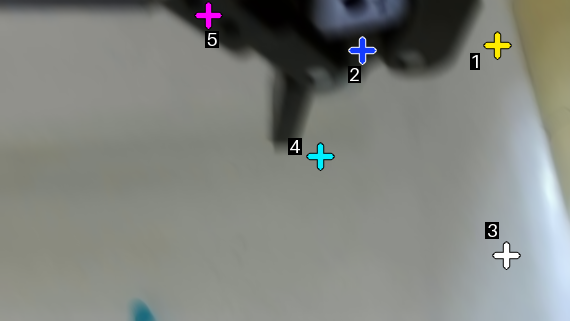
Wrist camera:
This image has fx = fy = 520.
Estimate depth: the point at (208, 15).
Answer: About 3.5 inches.
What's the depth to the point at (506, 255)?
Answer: It's 9.0 inches away.
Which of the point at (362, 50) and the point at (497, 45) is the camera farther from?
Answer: I think the point at (497, 45).
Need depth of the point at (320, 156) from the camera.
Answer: I'd say 16.0 inches.
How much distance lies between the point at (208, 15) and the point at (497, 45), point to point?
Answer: Close to 7.9 inches.
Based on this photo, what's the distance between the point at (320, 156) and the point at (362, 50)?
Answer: That's roughly 11.4 inches.
